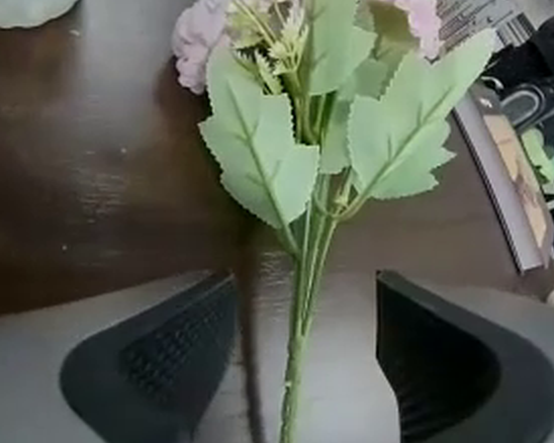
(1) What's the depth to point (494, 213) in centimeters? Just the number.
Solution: 30.0
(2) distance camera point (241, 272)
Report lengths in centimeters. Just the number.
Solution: 13.2
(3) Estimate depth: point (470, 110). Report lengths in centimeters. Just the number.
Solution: 30.0
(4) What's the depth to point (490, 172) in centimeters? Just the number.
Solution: 30.2
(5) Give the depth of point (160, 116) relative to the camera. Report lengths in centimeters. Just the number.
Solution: 12.3
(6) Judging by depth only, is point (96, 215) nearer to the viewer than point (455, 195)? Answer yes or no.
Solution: yes
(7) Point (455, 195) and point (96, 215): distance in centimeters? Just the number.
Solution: 27.4
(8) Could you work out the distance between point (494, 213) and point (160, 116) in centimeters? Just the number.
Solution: 34.3
